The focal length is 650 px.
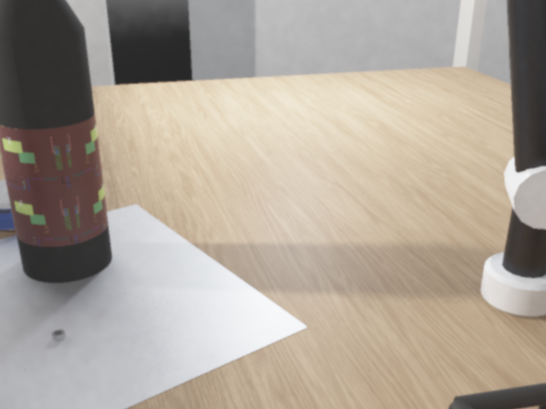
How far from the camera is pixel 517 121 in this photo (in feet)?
1.767

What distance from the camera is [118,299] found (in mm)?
613

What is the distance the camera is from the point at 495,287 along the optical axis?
1.931ft

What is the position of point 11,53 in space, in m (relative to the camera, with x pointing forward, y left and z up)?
(0.552, 0.215, 0.124)

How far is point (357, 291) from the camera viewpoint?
627 millimetres

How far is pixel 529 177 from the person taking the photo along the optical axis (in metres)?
0.535

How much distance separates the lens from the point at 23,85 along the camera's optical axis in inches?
22.16

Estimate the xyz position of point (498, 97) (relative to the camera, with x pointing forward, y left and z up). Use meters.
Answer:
(1.319, -0.461, 0.219)

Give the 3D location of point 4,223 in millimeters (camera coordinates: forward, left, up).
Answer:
(736, 298, -22)

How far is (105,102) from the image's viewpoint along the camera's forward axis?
1.253 metres

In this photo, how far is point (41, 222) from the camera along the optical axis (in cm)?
61.4

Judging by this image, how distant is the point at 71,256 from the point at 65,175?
0.083 metres

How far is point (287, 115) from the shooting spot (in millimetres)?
1182
